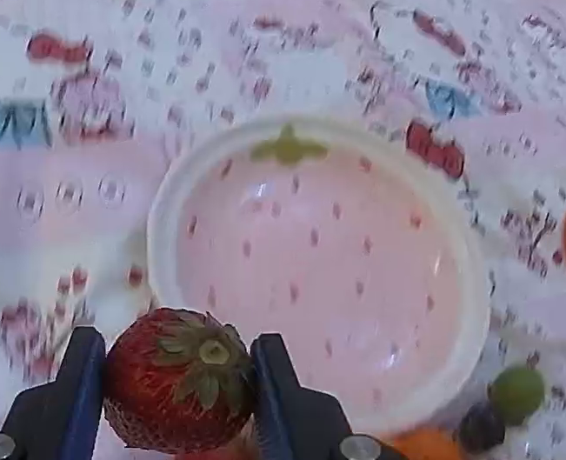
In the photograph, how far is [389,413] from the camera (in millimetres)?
252

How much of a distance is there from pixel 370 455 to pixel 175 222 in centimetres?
21.4

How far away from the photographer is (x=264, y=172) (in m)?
0.328

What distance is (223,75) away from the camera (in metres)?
0.351

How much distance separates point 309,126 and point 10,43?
212 millimetres

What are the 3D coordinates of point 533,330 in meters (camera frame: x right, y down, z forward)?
(0.157, 0.062, 0.303)

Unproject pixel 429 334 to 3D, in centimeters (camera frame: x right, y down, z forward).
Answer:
(8.7, 6.0, 30.0)

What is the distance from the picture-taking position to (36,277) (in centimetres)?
24.8

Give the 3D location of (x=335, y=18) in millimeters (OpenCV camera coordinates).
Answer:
(50, -177, 431)

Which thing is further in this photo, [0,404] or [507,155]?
[507,155]

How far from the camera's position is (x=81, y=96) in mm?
295

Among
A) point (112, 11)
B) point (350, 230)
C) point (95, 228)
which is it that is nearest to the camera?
point (95, 228)

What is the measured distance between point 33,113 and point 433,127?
0.263 m

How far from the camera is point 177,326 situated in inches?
4.47

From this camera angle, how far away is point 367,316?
30.3 cm

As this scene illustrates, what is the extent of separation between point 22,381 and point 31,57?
0.711ft

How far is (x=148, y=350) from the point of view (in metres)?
0.108

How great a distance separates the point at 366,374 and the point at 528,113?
275 millimetres

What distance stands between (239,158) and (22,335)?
160 mm

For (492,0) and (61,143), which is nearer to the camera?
(61,143)

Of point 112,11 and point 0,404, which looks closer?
point 0,404

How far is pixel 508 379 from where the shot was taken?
277 mm

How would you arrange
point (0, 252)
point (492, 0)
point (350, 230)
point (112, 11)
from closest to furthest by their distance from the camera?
point (0, 252), point (350, 230), point (112, 11), point (492, 0)
